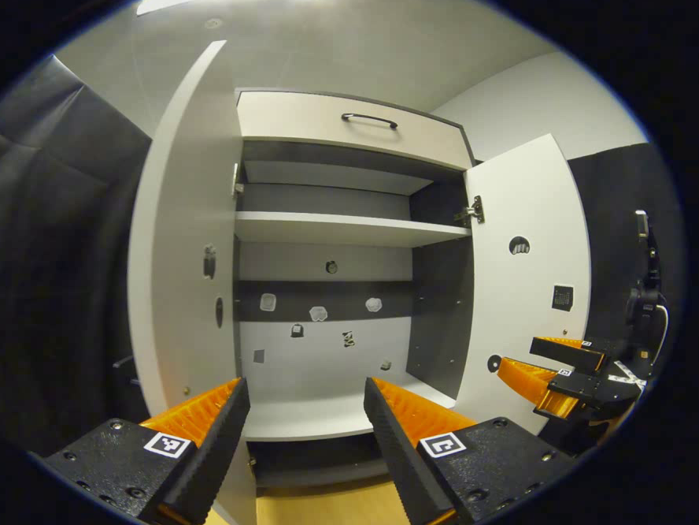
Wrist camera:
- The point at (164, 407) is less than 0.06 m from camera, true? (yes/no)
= no
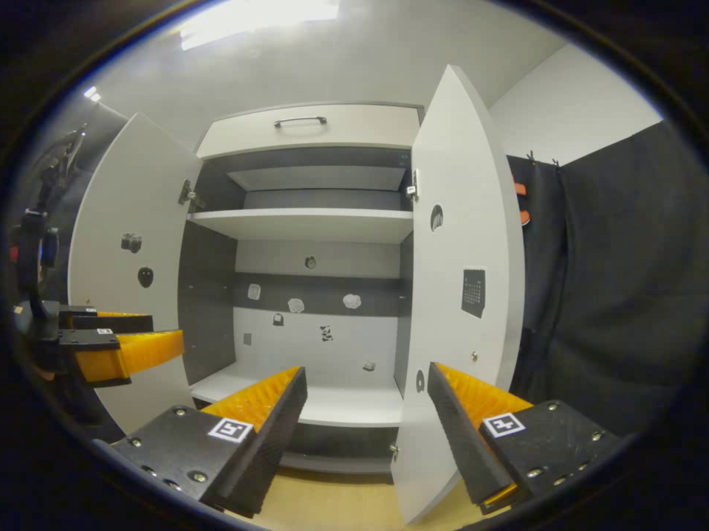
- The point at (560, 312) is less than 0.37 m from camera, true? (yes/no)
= no
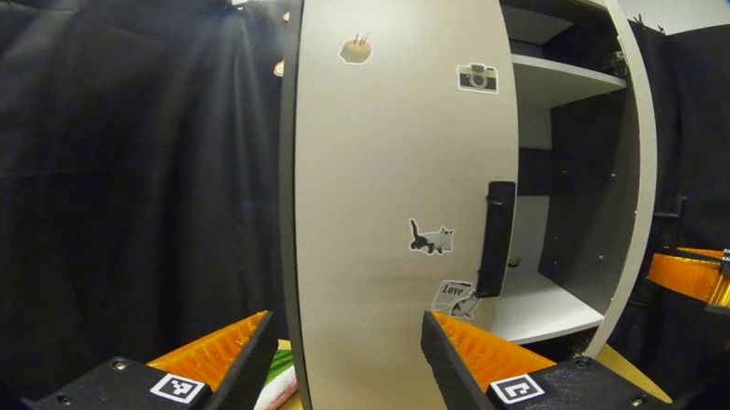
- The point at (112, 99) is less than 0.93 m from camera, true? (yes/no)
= yes
